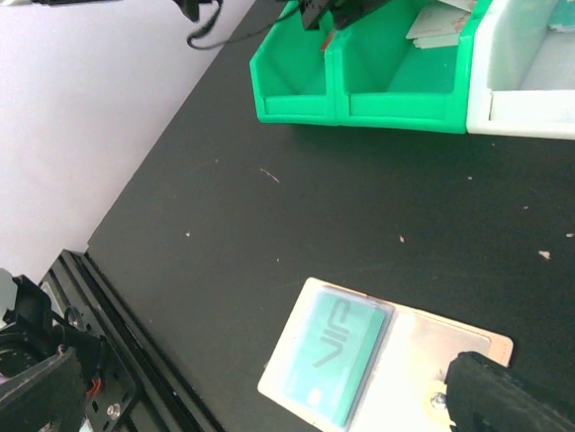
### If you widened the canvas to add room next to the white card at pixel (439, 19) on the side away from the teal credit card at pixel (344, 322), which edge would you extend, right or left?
right

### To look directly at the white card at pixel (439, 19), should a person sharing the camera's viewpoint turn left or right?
right

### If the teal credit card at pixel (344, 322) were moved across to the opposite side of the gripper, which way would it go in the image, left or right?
left

